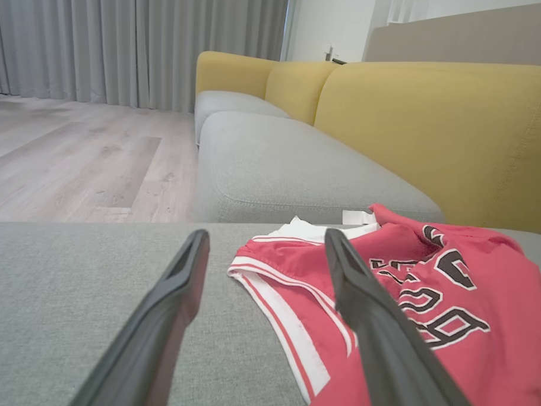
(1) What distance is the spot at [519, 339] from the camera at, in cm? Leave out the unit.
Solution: 21.5
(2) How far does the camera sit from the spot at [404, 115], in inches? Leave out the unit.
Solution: 37.0
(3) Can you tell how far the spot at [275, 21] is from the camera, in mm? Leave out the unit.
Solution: 3274
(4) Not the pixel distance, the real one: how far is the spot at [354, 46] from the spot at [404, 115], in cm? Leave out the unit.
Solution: 114.5
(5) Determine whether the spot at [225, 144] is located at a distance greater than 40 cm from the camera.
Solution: yes
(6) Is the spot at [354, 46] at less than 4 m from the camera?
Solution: yes
